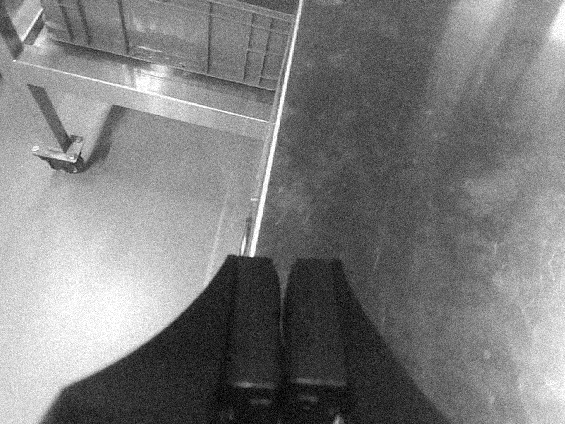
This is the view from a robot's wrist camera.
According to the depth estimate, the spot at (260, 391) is 7.8 centimetres from the camera.
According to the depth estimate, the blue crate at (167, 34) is 72.8 centimetres from the camera.
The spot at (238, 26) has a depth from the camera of 68.4 centimetres.
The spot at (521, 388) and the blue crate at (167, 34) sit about 69.3 centimetres from each other.
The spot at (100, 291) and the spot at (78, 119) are 47.9 centimetres apart.
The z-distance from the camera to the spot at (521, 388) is 20.3 centimetres.
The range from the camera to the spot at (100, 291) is 98.7 centimetres.
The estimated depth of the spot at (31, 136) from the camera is 113.8 centimetres.
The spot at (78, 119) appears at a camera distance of 118.2 centimetres.
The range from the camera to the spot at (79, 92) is 77.1 centimetres.
